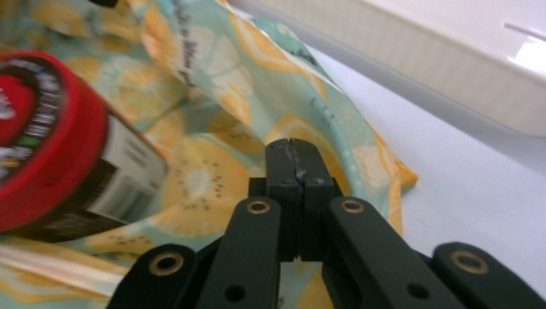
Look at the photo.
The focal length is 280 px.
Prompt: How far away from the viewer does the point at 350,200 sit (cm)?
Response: About 7.7 centimetres.

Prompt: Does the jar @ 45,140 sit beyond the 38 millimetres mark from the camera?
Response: yep

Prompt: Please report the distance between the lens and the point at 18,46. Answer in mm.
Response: Looks like 198 millimetres.

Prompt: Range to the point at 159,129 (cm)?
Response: 16.4 centimetres or so.

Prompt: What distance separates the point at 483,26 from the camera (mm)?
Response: That's 176 millimetres.

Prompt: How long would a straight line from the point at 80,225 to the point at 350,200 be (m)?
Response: They're about 0.095 metres apart.

